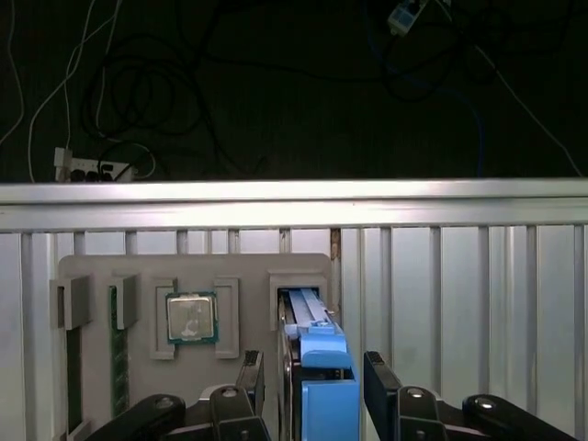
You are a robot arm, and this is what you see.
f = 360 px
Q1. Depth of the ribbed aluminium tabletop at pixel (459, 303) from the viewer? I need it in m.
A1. 0.291

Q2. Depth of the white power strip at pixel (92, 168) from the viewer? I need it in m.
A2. 1.086

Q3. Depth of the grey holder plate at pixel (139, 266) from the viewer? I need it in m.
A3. 0.272

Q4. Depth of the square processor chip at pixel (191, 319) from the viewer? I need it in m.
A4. 0.263

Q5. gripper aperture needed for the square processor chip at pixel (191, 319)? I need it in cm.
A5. 3.6

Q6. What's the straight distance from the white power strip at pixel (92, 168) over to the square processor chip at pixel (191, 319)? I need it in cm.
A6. 101.0

